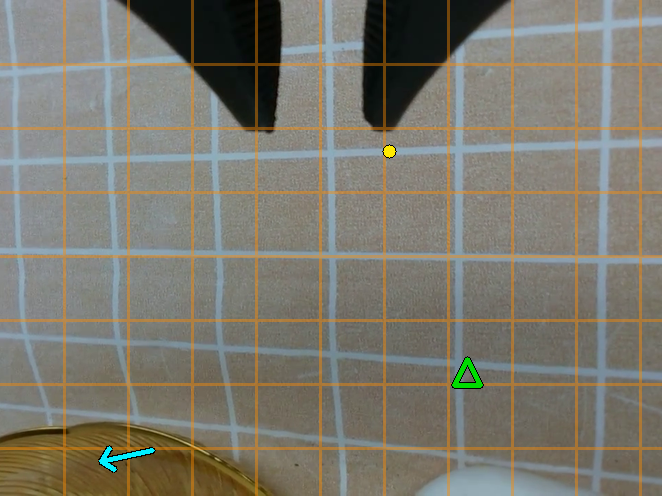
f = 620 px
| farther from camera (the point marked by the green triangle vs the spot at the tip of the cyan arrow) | the spot at the tip of the cyan arrow |
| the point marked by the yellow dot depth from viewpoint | 9.5 inches |
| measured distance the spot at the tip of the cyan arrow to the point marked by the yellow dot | 7.6 inches |
